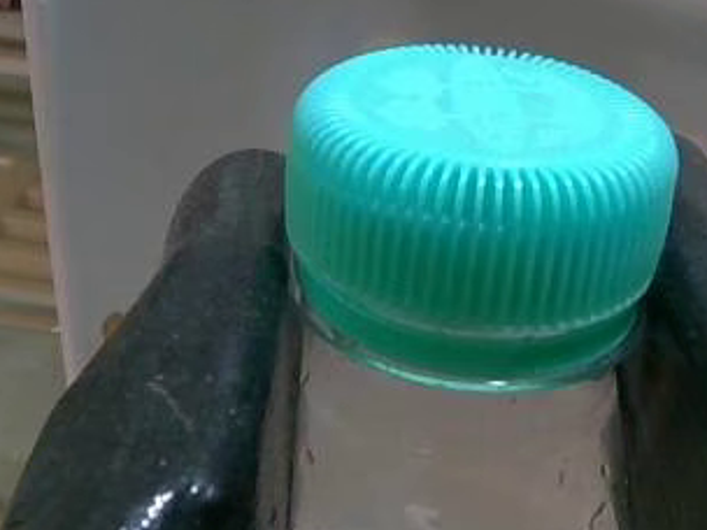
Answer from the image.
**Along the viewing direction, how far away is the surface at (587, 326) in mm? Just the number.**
68

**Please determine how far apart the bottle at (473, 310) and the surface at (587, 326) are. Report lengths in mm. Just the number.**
9

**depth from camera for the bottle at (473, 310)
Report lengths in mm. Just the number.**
66

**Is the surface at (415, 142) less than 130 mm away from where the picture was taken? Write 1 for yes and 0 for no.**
1

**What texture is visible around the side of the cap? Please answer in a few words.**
Fine vertical ridges

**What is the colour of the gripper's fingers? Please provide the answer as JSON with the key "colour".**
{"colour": "black"}

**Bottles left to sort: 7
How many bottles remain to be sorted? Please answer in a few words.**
7 bottles

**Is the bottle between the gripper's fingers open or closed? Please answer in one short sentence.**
The bottle is closed.

